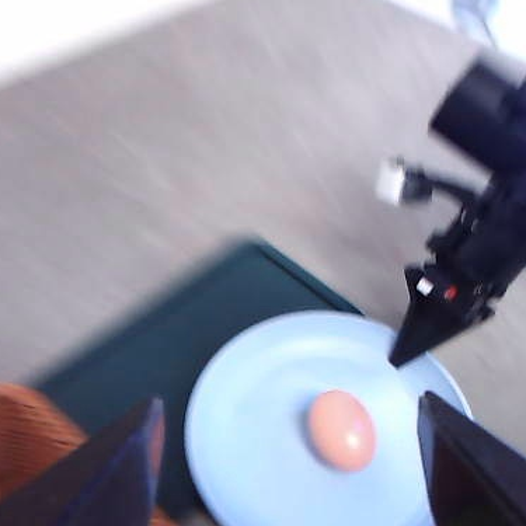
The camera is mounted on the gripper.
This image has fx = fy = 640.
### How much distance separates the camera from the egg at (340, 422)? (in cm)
Maybe 46.9cm.

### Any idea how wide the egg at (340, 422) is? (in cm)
Something like 4.8cm.

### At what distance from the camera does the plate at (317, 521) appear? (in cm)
That's 44.5cm.

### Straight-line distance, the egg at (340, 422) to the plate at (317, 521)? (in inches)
It comes to 2.7in.

